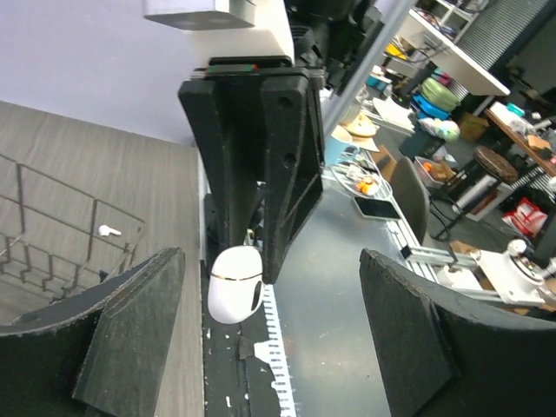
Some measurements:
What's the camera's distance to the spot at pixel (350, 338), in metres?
Approx. 0.602 m
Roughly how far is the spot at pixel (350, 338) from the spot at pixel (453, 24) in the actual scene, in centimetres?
Approx. 520.5 cm
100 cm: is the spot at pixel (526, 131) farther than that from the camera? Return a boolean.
True
